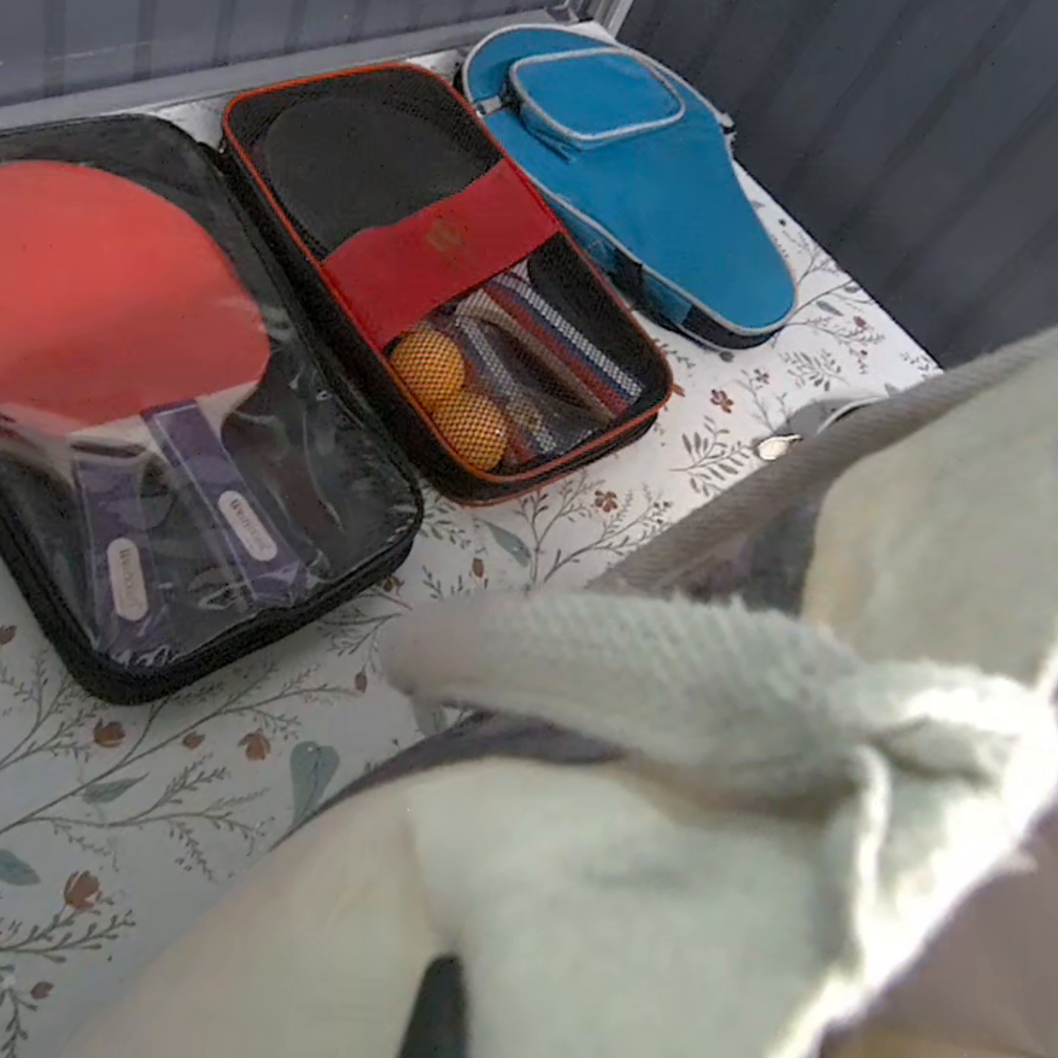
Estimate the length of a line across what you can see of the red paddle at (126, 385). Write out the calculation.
Actual size ≈ 13.0 cm
Opposite edges: (12, 449), (259, 312)
Size in pixels = sqrt((259 - 12)^2 + (449 - 312)^2) = 282 px
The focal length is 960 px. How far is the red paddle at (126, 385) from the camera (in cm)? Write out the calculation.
Depth = focal length * actual size / size in pixels = 960 * 13.0 / 282 = 44.3 cm
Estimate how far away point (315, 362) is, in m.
0.469
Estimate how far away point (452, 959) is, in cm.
8.3
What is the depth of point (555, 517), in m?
0.504
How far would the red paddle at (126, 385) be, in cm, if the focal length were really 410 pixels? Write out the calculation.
Depth = focal length * actual size / size in pixels = 410 * 13.0 / 282 = 18.9 cm
